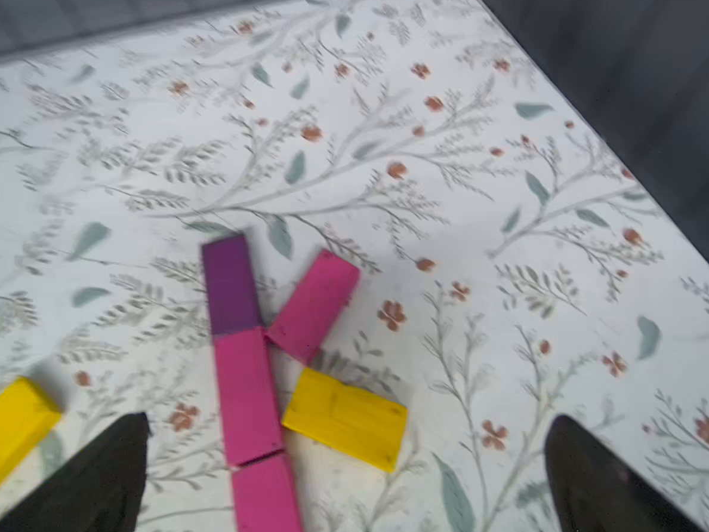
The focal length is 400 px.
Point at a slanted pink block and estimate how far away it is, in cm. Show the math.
Position in the image: (305, 322)
Edge pixels: (285, 351), (345, 261)
Span in pixels = √((345 − 285)² + (351 − 261)²) = 108 px
Actual span ≈ 6.1 cm
Distance = focal length × actual span ÷ span in pixels = 400 × 6.1 ÷ 108 = 22.6 cm
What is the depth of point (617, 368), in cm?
23.4
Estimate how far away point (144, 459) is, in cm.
9.6
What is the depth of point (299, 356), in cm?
22.3
